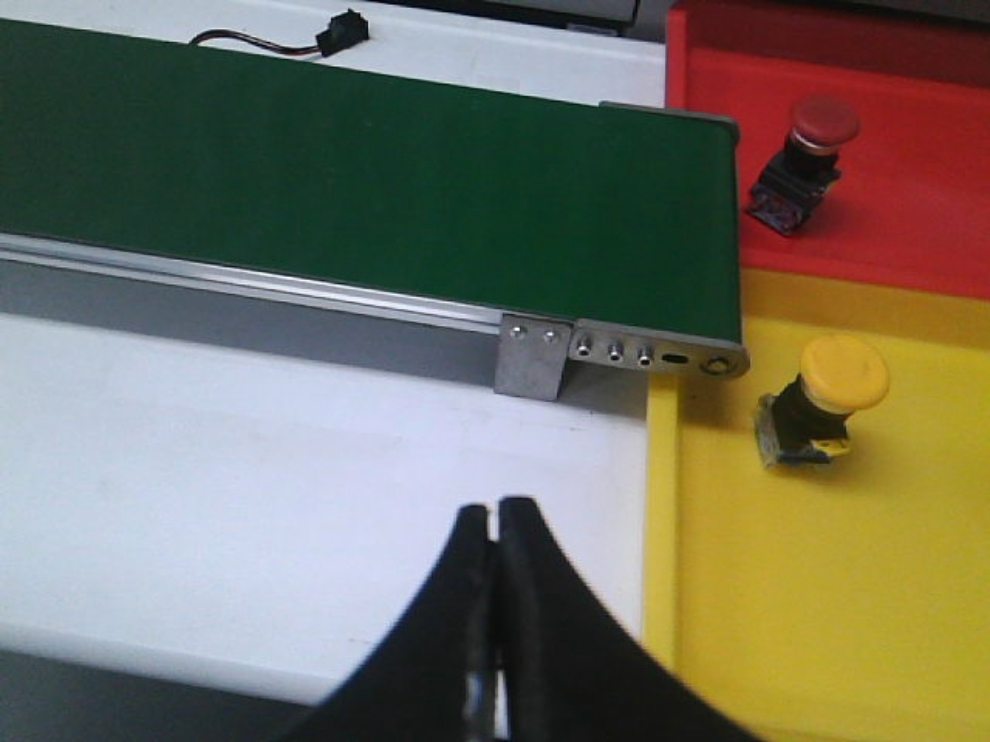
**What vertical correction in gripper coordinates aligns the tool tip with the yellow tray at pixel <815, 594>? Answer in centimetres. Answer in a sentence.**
Shift 15.5cm down.

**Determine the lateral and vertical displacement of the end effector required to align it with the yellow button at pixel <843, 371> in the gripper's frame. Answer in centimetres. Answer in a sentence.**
Go 14.8cm right and 5.2cm down.

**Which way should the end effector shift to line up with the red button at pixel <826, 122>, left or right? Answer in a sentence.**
Pretty sure it's right.

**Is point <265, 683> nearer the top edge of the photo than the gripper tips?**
No.

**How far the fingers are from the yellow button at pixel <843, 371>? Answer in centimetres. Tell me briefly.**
Estimated at 26.2cm.

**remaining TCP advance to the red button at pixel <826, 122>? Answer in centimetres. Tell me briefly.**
Around 33.8cm forward.

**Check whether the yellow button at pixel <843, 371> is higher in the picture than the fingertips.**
Yes.

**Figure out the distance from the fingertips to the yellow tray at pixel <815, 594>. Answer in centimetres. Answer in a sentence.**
I estimate 28.7cm.

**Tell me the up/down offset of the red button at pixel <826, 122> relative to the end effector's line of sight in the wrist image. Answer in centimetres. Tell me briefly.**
About 4.2cm up.

